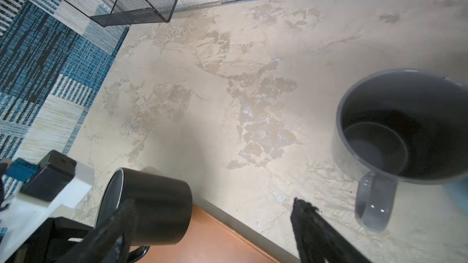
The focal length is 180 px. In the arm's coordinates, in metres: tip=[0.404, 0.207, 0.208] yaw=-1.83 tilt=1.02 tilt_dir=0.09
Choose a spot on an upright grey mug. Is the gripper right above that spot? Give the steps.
Upright grey mug: pixel (400, 124)
Where the gripper would land: (279, 207)
Offset right in the picture ≈ 0.146 m
Offset up in the picture ≈ 0.076 m
Picture right, in the arm's axes = (cos(yaw), sin(yaw)) = (cos(-1.83), sin(-1.83)) = (-0.256, -0.967)
Picture up, in the arm's axes = (-sin(yaw), cos(yaw)) = (0.967, -0.256)
Move = offset right × picture right + offset up × picture up = 0.146 × (-0.256, -0.967) + 0.076 × (0.967, -0.256) = (0.036, -0.161) m
Target = tip + move = (0.404, 0.207) + (0.036, -0.161) = (0.440, 0.046) m
Length of the move = √(0.036² + (-0.161)²) = 0.165 m
Lined up (within 0.02 m)? 0.165 ≥ 0.02, so no
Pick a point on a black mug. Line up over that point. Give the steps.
Black mug: pixel (156, 212)
Where the gripper would land: (279, 207)
Offset right in the picture ≈ -0.126 m
Offset up in the picture ≈ -0.003 m
Picture right, in the arm's axes = (cos(yaw), sin(yaw)) = (cos(-1.83), sin(-1.83)) = (-0.256, -0.967)
Picture up, in the arm's axes = (-sin(yaw), cos(yaw)) = (0.967, -0.256)
Move = offset right × picture right + offset up × picture up = -0.126 × (-0.256, -0.967) + (-0.003) × (0.967, -0.256) = (0.029, 0.123) m
Target = tip + move = (0.404, 0.207) + (0.029, 0.123) = (0.433, 0.330) m
Length of the move = √(0.029² + 0.123²) = 0.126 m
Lined up before the move (within 0.02 m)? 0.126 ≥ 0.02, so no
